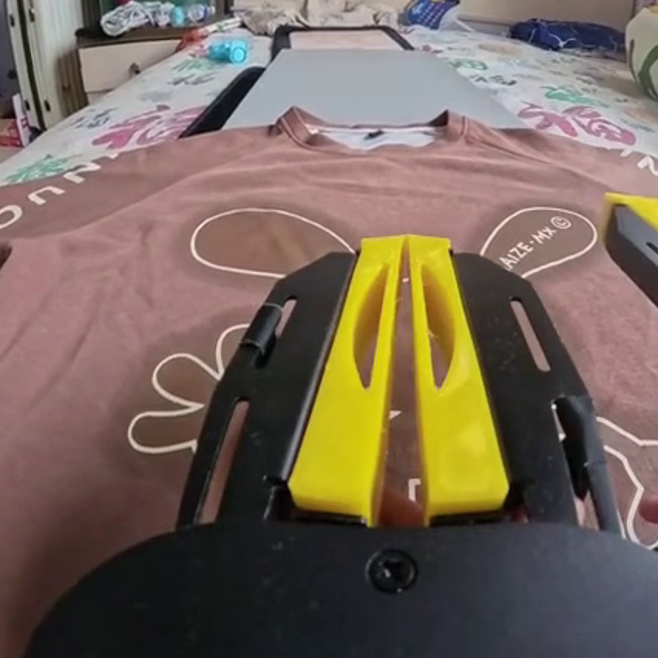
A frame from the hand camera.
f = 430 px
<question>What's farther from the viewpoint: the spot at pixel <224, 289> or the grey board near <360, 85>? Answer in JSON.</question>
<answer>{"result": "grey board near <360, 85>"}</answer>
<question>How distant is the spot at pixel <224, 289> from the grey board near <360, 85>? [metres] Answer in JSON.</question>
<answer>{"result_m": 0.704}</answer>
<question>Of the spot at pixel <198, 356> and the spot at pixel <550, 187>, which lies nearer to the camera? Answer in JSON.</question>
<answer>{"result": "spot at pixel <198, 356>"}</answer>
